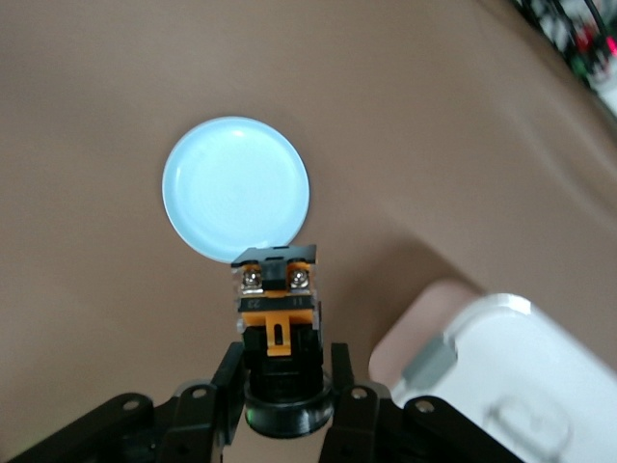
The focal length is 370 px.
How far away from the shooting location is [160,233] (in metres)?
0.50

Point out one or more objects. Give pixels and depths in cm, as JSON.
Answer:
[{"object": "orange switch", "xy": [276, 319], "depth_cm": 12.4}]

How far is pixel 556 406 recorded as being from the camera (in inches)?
17.09

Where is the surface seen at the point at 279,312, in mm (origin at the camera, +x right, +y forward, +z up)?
(-11, 124, -25)

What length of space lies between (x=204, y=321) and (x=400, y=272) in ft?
0.95

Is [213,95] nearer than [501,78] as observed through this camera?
Yes

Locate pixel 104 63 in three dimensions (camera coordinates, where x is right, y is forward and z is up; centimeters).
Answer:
(-25.1, 44.9, 20.9)

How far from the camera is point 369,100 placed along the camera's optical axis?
1.607 ft

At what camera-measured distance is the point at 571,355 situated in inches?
16.53

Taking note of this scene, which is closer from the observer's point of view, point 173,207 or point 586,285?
point 173,207

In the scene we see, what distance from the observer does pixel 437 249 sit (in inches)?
21.39

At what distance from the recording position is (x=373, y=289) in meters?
0.55

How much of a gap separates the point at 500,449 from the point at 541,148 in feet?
1.79

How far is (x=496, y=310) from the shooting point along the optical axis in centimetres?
39.9

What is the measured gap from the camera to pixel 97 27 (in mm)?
440

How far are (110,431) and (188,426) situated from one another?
0.02 meters

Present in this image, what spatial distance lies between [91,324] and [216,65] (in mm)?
387
